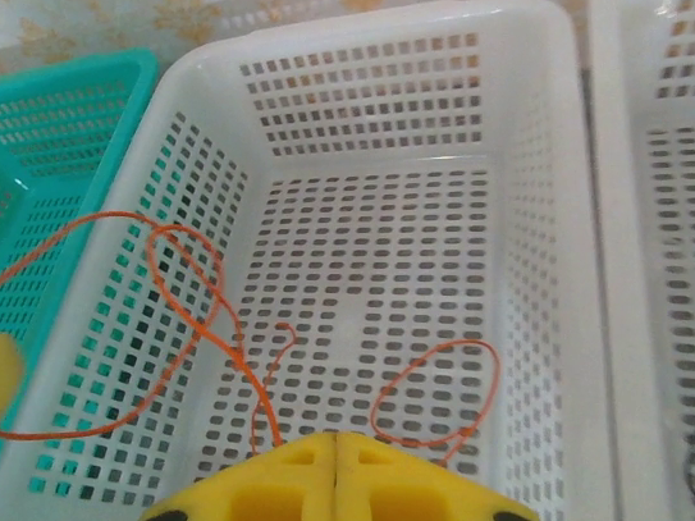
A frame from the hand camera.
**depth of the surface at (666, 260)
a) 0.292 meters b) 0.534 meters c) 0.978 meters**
a) 0.292 meters

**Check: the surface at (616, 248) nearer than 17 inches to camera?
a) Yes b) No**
a) Yes

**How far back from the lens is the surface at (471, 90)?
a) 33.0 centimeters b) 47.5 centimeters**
a) 33.0 centimeters

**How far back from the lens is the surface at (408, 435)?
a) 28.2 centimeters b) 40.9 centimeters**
a) 28.2 centimeters

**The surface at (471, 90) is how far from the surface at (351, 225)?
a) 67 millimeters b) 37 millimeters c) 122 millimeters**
c) 122 millimeters

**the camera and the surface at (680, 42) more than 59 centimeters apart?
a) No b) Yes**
a) No

